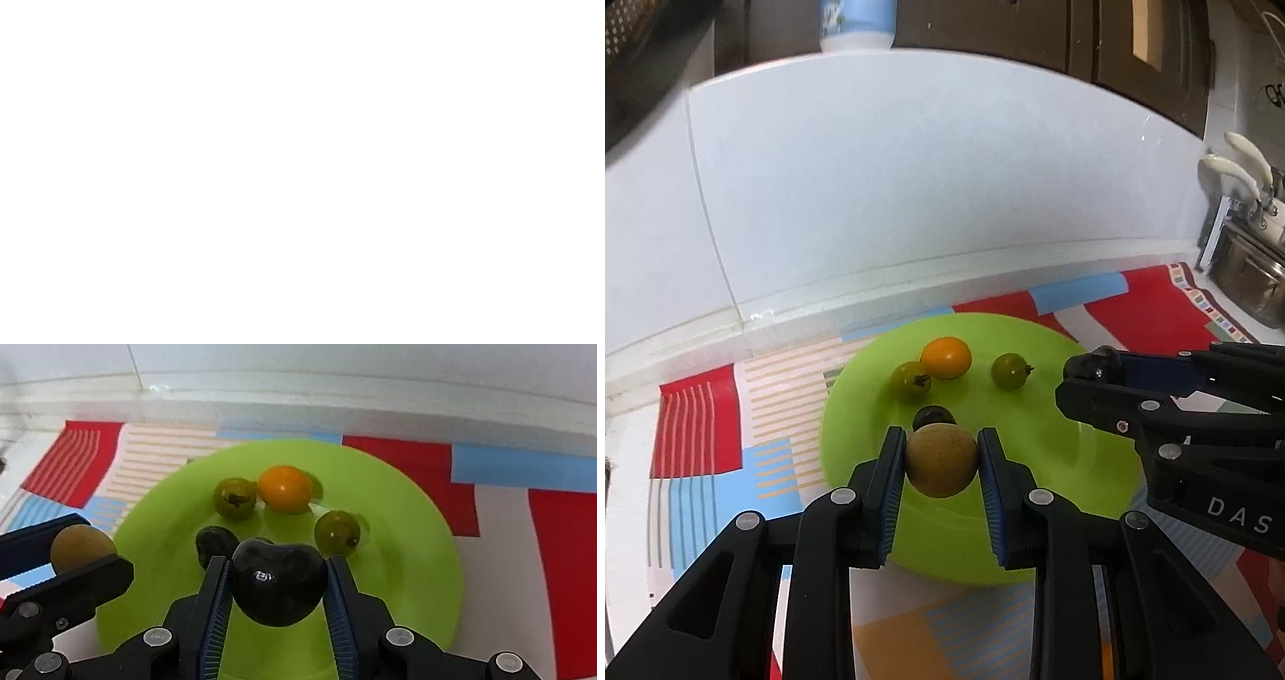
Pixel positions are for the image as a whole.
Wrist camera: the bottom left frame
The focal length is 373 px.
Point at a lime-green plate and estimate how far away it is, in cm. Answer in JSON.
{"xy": [403, 535], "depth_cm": 21.8}
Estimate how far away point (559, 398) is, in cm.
23.1
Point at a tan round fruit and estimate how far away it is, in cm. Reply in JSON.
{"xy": [79, 544], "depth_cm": 14.3}
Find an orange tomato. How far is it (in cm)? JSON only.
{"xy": [284, 487], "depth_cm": 24.1}
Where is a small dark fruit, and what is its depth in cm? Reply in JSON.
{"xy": [214, 544], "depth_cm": 21.5}
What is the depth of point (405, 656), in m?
0.068
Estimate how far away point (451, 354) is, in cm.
23.9
